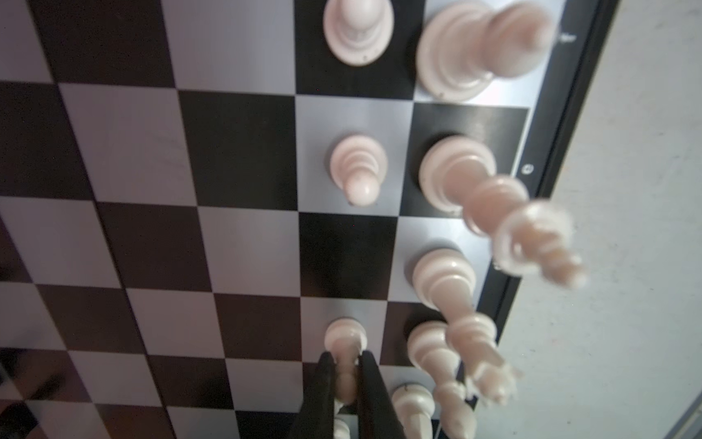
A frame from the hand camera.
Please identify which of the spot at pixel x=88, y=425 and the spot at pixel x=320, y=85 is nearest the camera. spot at pixel x=320, y=85
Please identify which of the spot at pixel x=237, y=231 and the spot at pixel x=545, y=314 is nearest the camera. spot at pixel x=237, y=231
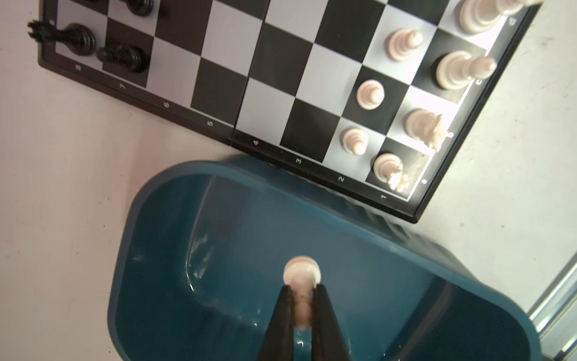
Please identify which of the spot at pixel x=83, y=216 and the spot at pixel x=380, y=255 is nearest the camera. spot at pixel x=380, y=255
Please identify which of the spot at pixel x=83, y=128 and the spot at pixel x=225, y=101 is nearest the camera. spot at pixel x=225, y=101
